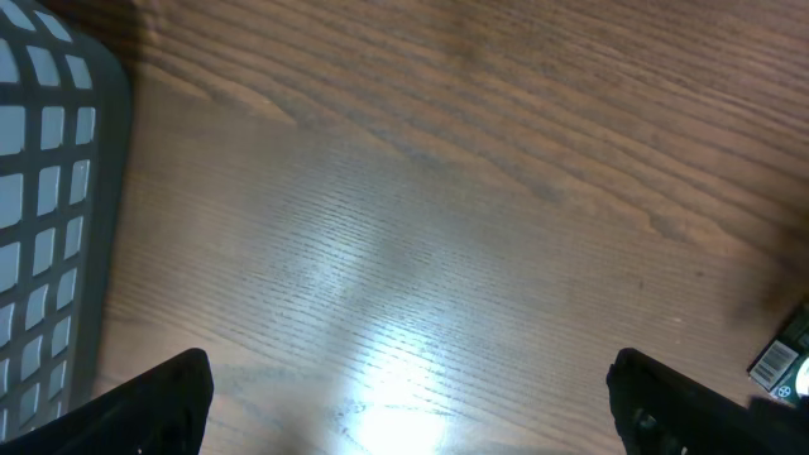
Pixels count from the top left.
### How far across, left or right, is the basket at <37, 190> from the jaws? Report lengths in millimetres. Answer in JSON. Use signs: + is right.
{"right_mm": -189}

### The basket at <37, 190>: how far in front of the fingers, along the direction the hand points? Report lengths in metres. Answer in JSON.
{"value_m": 0.123}

